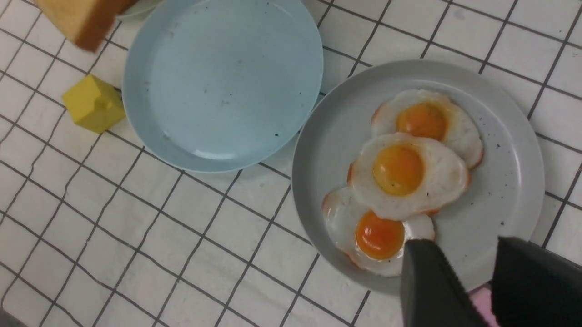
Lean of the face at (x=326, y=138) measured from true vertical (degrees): 64
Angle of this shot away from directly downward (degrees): 19
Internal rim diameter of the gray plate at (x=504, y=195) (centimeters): 17.0
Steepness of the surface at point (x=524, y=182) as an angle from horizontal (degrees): 32
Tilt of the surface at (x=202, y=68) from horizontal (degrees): 1
